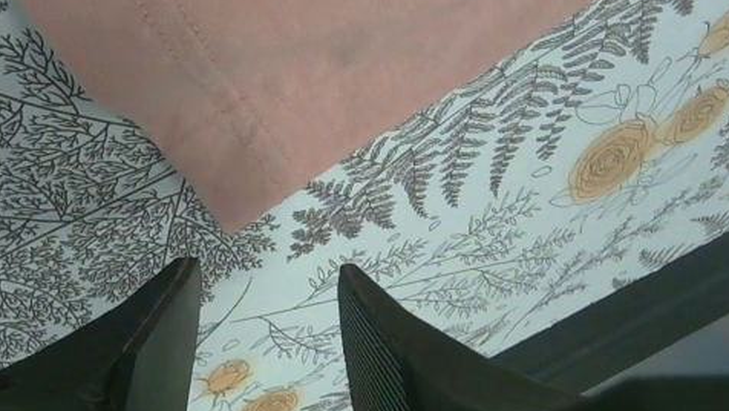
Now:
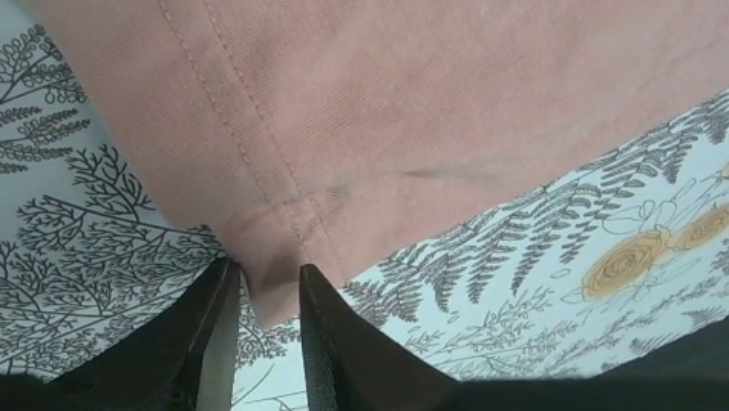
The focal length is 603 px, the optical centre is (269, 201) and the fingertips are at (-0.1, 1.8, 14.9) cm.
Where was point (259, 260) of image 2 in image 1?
[205, 164]
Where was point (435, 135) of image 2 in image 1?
out of view
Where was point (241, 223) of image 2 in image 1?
[173, 113]
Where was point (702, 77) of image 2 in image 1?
out of view
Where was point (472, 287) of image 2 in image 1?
[447, 188]
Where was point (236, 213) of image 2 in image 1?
[170, 96]
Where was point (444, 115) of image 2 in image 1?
out of view
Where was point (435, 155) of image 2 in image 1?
[350, 18]
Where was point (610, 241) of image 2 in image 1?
[589, 133]
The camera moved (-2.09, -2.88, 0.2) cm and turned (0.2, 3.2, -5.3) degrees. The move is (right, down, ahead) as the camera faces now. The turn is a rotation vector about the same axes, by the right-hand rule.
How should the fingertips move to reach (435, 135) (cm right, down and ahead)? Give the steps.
Same point in image 1: out of view, so can't triangulate
Depth ≈ 14.0 cm
Right of the camera = (x − centre x) × depth / focal length = (435 − 269) × 14.0 / 603 = 3.9 cm
Down from the camera = (y − centre y) × depth / focal length = (135 − 201) × 14.0 / 603 = -1.5 cm
Offset = (right, down, depth) − fingertips = (3.9, -1.5, 14.0) − (-0.1, 1.8, 14.9) = (4.0, -3.3, -0.9) cm
Between the fingers? no
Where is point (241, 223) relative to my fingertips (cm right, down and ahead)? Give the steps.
Same point in image 1: (173, 113)
Lens distortion: small
Without the rotation = (173, 113) rotated by (-0.2, -3.2, 5.3) degrees = (147, 104)
Shift in y = 104 − 223 = -119 px
Pixels from centre = 104 − 201 = -97 px
Depth = (focal length × move down − pixels from centre × move ahead) / shift = (603 × (-2.88) − (-97) × 0.2) / (-119) = (-1736.64 − (-19.4)) / (-119) = -1717.24 / (-119) = 14.4 cm
Right of the camera = (x − centre x) × depth / focal length = (241 − 269) × 14.4 / 603 = -0.7 cm
Down from the camera = (y − centre y) × depth / focal length = (223 − 201) × 14.4 / 603 = 0.5 cm
Offset = (right, down, depth) − fingertips = (-0.7, 0.5, 14.4) − (-0.1, 1.8, 14.9) = (-0.6, -1.3, -0.5) cm
Between the fingers? maybe
